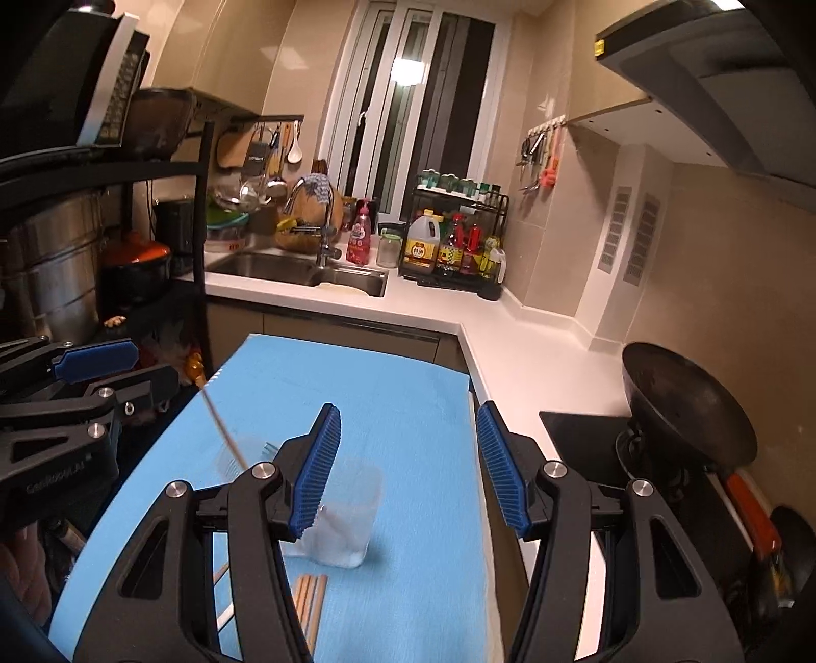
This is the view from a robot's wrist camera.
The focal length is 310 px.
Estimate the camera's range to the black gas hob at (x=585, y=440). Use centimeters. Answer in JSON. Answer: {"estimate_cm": 48.4}
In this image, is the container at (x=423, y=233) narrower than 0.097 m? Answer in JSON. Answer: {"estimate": false}
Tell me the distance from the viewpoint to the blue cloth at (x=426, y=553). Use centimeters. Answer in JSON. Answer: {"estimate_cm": 32.3}
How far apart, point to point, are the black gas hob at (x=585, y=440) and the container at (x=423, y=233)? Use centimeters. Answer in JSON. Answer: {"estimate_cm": 95.3}
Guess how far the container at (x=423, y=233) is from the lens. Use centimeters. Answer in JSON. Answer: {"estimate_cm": 118.6}
